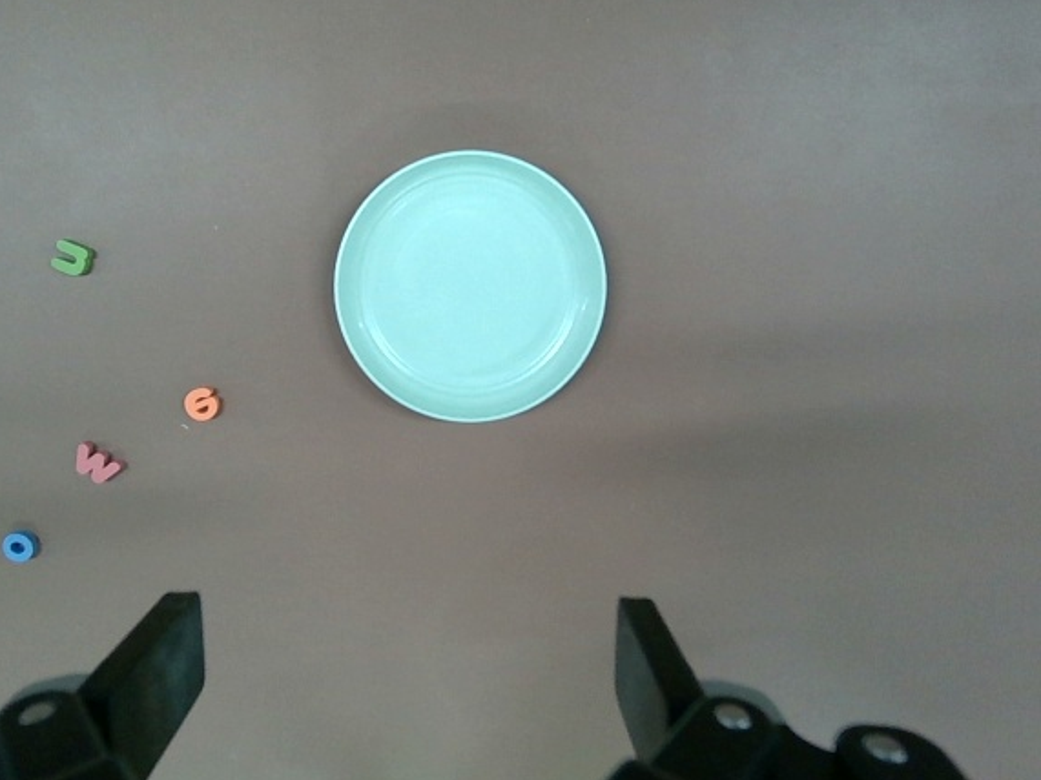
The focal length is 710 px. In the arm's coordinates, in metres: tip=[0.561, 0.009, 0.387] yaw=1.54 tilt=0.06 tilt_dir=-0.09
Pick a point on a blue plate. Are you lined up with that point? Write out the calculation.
Blue plate: at (471, 276)
Where the gripper would land: (444, 346)
Error right in the picture ≈ 0.020 m
Error up in the picture ≈ 0.054 m
Picture right, in the arm's axes = (cos(yaw), sin(yaw)) = (cos(1.54), sin(1.54)) = (0.031, 1.000)
Picture up, in the arm's axes = (-sin(yaw), cos(yaw)) = (-1.000, 0.031)
Move = error right × picture right + error up × picture up = 0.020 × (0.031, 1.000) + 0.054 × (-1.000, 0.031) = (-0.053, 0.022) m
New position = tip + move = (0.561, 0.009) + (-0.053, 0.022) = (0.508, 0.031) m
Length of the move = √((-0.053)² + 0.022²) = 0.057 m
Lined up (within 0.02 m)? 0.057 ≥ 0.02, so no
